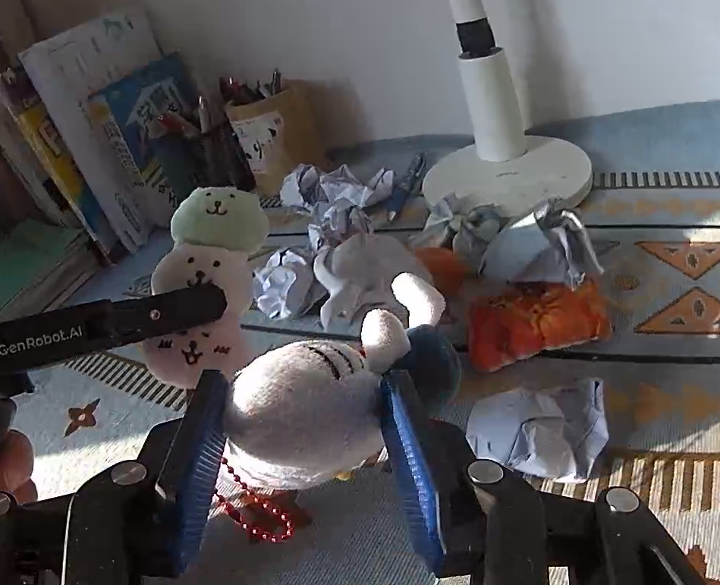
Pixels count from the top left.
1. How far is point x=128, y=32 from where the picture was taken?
Roughly 50.9cm.
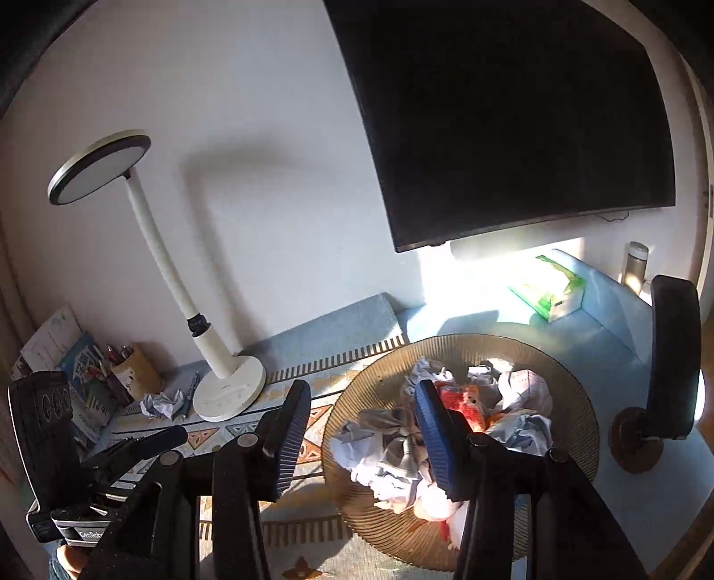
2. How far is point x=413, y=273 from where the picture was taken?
Roughly 49.8cm.
